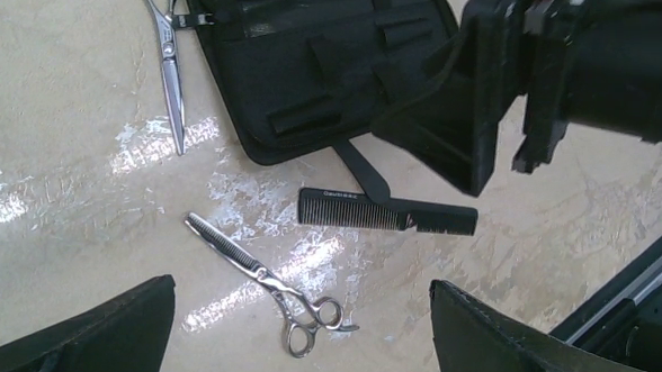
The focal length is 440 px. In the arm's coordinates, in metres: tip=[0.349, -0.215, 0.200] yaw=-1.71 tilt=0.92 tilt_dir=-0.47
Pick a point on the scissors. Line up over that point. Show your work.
Scissors: at (221, 243)
Going straight down, the gripper lands at: (210, 248)
Offset right in the picture: about 0.008 m
Offset up in the picture: about 0.003 m
Picture right, in the arm's axes = (cos(yaw), sin(yaw)) = (cos(-1.71), sin(-1.71)) = (-0.139, -0.990)
Picture up, in the arm's axes = (-sin(yaw), cos(yaw)) = (0.990, -0.139)
Move = offset right * picture right + offset up * picture up = 0.008 * (-0.139, -0.990) + 0.003 * (0.990, -0.139) = (0.002, -0.008) m
New position = tip + move = (0.349, -0.215) + (0.002, -0.008) = (0.351, -0.223) m
Length of the move = sqrt(0.002^2 + (-0.008)^2) = 0.008 m
Already lined up (within 0.02 m)? 0.008 < 0.02, so yes
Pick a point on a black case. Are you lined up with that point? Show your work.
Black case: at (323, 34)
Going straight down, the gripper lands at: (210, 248)
Offset right in the picture: about 0.082 m
Offset up in the picture: about 0.163 m
Picture right, in the arm's axes = (cos(yaw), sin(yaw)) = (cos(-1.71), sin(-1.71)) = (-0.139, -0.990)
Picture up, in the arm's axes = (-sin(yaw), cos(yaw)) = (0.990, -0.139)
Move = offset right * picture right + offset up * picture up = 0.082 * (-0.139, -0.990) + 0.163 * (0.990, -0.139) = (0.150, -0.104) m
New position = tip + move = (0.349, -0.215) + (0.150, -0.104) = (0.499, -0.319) m
Length of the move = sqrt(0.150^2 + (-0.104)^2) = 0.183 m
Lined up (within 0.02 m)? 0.183 >= 0.02, so no
